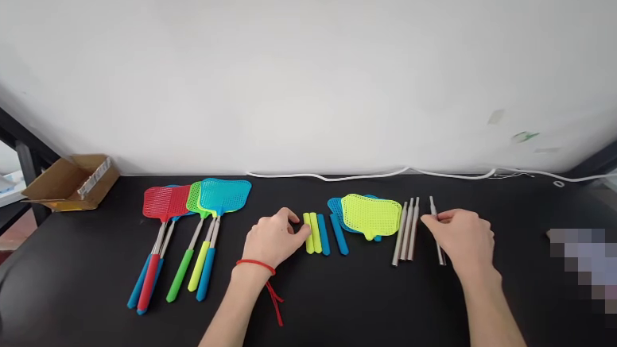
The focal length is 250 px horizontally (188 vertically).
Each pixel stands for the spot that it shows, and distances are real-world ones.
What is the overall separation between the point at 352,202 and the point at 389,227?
3.42 inches

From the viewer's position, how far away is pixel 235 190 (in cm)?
52.7

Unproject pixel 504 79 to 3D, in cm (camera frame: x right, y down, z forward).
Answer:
(32.9, -21.3, 45.8)

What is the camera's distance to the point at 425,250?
45.1cm

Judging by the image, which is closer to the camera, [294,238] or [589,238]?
[294,238]

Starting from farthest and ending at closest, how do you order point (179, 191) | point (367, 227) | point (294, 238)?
1. point (179, 191)
2. point (367, 227)
3. point (294, 238)

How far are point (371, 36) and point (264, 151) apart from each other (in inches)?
12.36

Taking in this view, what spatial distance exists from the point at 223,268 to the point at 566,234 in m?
0.580

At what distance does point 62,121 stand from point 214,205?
0.364 meters

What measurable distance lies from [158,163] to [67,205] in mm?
205

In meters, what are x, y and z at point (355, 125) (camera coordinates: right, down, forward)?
(0.086, -0.120, 0.481)

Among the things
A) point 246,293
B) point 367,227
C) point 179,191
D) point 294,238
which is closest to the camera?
point 246,293

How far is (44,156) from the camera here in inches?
18.46

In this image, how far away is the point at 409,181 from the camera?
1.976 ft

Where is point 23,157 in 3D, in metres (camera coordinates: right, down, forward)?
(-0.571, -0.042, 0.443)

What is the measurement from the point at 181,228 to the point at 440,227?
446 mm

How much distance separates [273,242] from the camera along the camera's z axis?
374mm

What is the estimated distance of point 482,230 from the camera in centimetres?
41.9

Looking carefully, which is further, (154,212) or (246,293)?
(154,212)

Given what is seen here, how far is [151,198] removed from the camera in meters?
0.494

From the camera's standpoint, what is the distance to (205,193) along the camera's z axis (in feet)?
1.682

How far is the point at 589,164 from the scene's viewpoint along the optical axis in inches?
24.30

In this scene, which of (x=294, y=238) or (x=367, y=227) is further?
(x=367, y=227)
